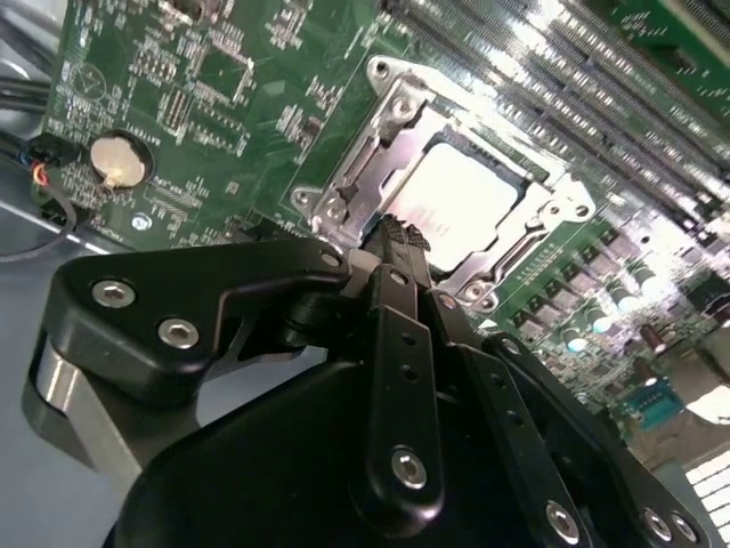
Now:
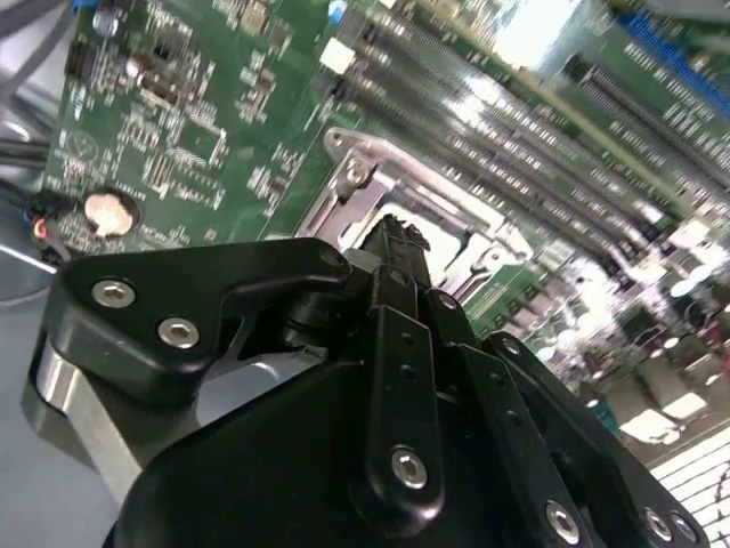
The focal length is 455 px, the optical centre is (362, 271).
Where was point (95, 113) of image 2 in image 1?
[103, 39]
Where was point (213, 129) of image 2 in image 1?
[240, 58]
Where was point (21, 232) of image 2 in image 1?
[19, 188]
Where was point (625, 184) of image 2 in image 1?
[710, 122]
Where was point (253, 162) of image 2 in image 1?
[284, 99]
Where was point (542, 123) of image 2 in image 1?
[621, 47]
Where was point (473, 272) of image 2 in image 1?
[528, 229]
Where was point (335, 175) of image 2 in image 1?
[379, 112]
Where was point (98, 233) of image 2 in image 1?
[106, 184]
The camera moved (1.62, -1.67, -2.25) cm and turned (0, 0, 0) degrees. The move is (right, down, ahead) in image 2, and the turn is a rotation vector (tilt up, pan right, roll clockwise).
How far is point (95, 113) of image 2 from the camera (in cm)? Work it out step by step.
Match in image 1: (103, 39)
Lens distortion: small
Corrected for the turn = (103, 39) rotated by (0, 0, 0) degrees = (103, 39)
Disparity in y = 39 - 113 = -74 px
Pixels from centre = 39 - 271 = -232 px
Depth = (focal length * move down - pixels from centre * move ahead) / disparity = (455 * (-1.67) - (-232) * (-2.25)) / (-74) = (-759.85 - 522) / (-74) = -1281.85 / (-74) = 17.3 cm
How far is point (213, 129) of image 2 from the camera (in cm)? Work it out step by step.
Match in image 1: (240, 58)
Lens distortion: small
Corrected for the turn = (240, 58) rotated by (0, 0, 0) degrees = (240, 58)
Disparity in y = 58 - 129 = -71 px
Pixels from centre = 58 - 271 = -213 px
Depth = (focal length * move down - pixels from centre * move ahead) / disparity = (455 * (-1.67) - (-213) * (-2.25)) / (-71) = (-759.85 - 479.25) / (-71) = -1239.1 / (-71) = 17.5 cm
